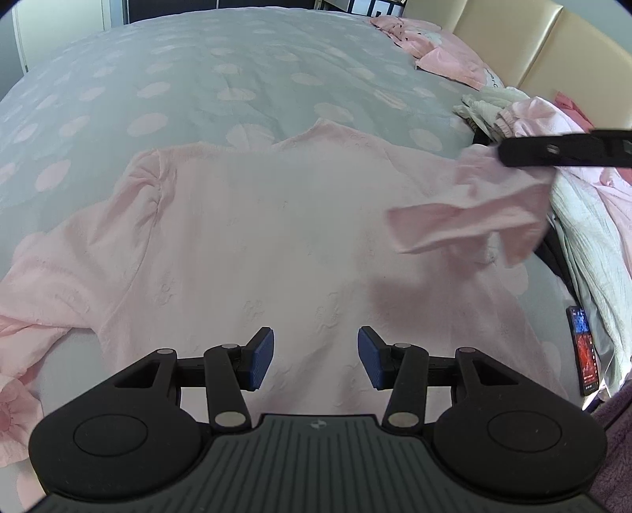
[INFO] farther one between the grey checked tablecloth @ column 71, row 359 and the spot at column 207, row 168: not in view
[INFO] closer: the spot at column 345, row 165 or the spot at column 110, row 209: the spot at column 110, row 209
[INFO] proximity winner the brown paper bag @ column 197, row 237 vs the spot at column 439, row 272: not visible
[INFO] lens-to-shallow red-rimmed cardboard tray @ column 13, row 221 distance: not visible
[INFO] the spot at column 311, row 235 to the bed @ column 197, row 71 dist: 511 millimetres
